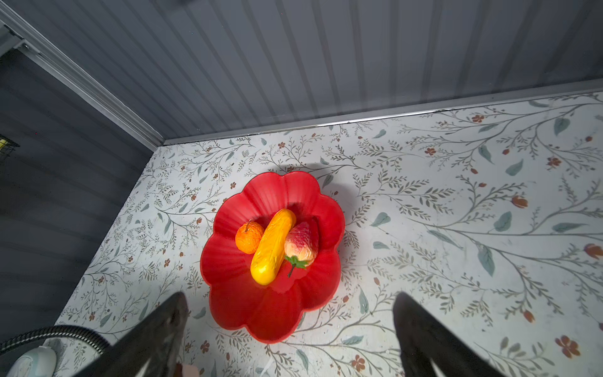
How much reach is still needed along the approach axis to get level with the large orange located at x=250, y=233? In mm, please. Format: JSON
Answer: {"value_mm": 233}
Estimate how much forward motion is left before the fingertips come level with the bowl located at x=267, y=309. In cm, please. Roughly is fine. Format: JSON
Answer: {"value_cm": 15}
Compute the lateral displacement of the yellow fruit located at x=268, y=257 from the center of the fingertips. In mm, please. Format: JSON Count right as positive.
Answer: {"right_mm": -41}
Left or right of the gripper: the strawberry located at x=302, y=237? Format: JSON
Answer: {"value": "right"}
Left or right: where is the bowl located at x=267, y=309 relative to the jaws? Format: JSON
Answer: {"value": "left"}
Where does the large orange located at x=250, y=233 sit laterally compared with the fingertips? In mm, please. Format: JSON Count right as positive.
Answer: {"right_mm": -78}
